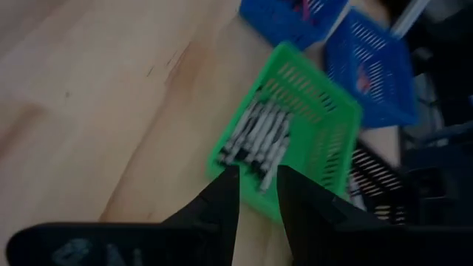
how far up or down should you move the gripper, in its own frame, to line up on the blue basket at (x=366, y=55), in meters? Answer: 0.05 m up
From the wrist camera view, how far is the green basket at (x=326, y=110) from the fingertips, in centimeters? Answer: 19 cm
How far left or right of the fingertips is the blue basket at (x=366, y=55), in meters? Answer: 0.20 m right
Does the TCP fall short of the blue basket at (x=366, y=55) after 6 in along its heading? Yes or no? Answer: yes
